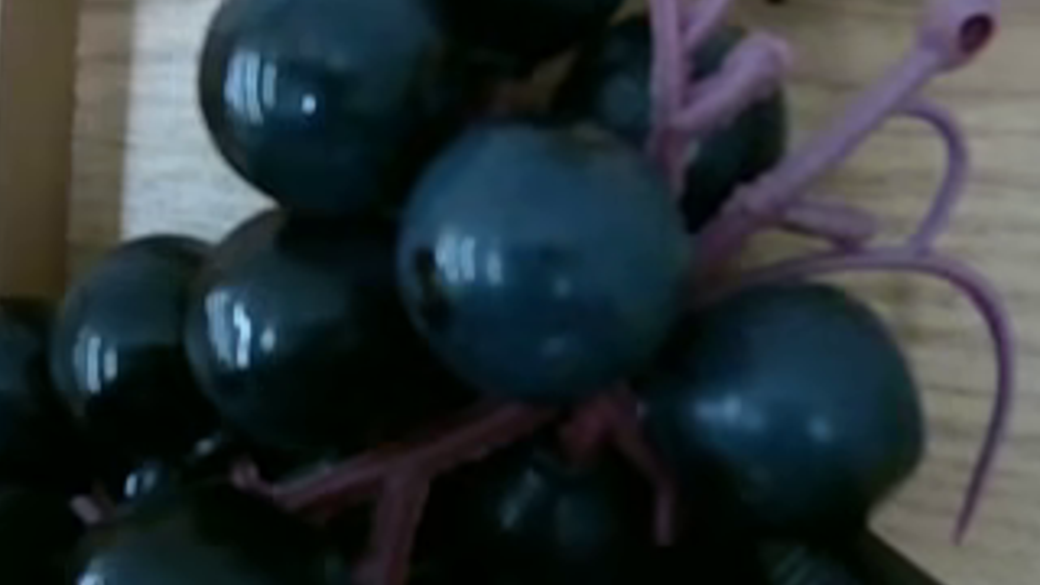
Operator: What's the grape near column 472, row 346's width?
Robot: Roughly 20 mm.
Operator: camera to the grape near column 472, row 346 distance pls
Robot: Roughly 83 mm.
